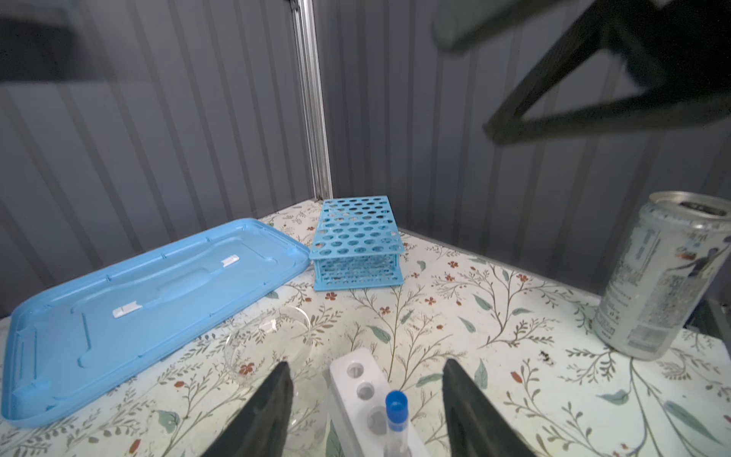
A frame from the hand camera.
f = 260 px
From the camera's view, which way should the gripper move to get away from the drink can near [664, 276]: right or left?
left

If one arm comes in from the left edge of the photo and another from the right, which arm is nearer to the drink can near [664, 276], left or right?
right

